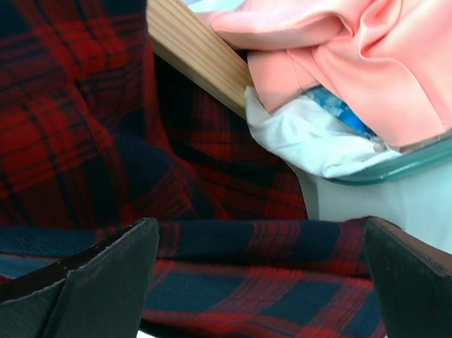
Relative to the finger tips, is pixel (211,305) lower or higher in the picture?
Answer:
lower
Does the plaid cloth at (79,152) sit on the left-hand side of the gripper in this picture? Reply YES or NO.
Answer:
YES
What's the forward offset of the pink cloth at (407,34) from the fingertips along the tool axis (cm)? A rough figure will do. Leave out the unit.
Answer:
17
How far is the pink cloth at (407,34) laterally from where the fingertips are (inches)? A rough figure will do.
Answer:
right 4
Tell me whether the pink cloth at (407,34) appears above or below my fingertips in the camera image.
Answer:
above
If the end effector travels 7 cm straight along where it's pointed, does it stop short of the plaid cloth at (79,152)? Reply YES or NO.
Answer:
NO
